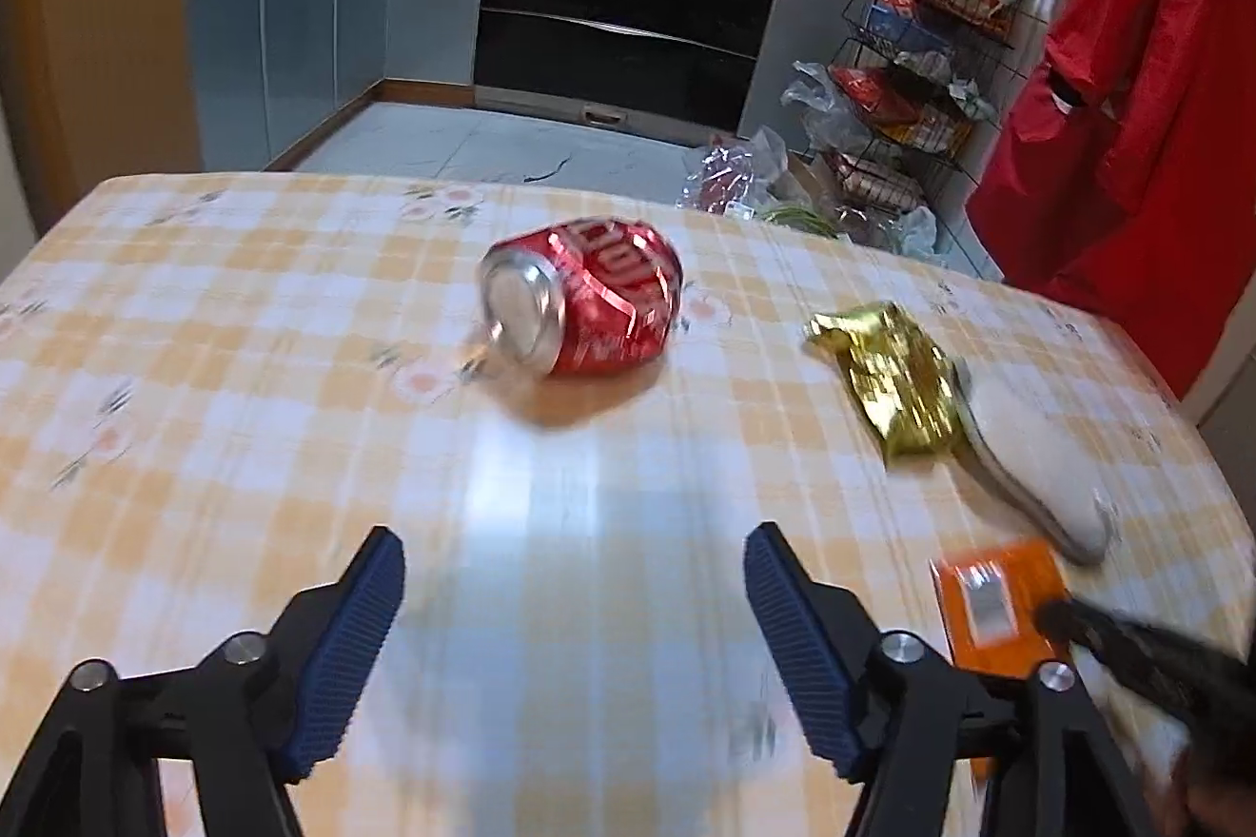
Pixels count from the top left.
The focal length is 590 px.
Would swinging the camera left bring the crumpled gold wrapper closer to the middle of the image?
No.
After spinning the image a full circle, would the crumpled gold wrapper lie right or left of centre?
Right.
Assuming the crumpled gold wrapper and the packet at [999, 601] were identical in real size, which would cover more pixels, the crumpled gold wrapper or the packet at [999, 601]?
The packet.
